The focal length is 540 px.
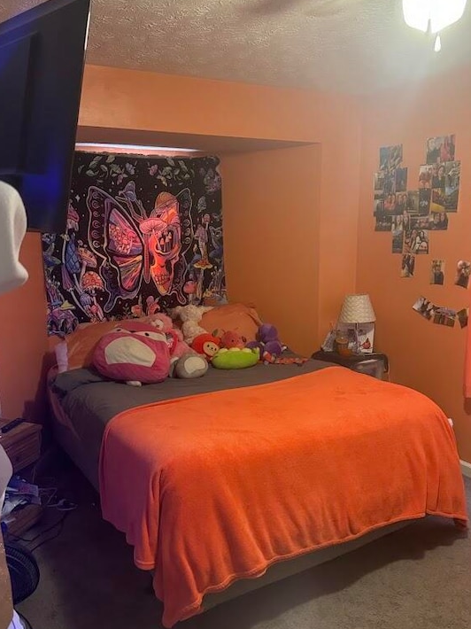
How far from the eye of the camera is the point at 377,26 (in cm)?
237

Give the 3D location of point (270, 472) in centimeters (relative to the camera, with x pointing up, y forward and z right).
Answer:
(-60, 203, 13)

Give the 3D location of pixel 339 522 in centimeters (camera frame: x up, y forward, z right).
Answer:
(-83, 214, 42)

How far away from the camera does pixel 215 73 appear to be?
3015 mm

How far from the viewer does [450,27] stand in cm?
240

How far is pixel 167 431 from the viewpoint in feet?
7.04

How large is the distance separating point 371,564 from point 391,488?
37 cm

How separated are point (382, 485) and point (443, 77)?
7.56ft

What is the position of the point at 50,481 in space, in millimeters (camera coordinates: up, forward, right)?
(-980, 3093, -1089)

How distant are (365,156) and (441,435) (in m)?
2.07

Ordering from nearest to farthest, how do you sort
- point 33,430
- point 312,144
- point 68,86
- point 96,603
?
point 68,86
point 96,603
point 33,430
point 312,144

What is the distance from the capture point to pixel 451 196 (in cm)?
313

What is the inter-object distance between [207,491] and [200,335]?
1.73 metres

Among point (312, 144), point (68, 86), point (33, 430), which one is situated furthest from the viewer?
point (312, 144)

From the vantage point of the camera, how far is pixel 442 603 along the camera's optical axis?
208 cm

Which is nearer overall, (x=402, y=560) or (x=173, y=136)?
(x=402, y=560)

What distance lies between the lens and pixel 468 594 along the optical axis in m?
2.13

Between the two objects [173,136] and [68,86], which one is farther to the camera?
[173,136]

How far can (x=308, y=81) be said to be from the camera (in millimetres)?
3269

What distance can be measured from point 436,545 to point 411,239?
1809mm

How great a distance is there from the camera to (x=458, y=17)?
1.70 meters

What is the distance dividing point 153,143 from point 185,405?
195 centimetres
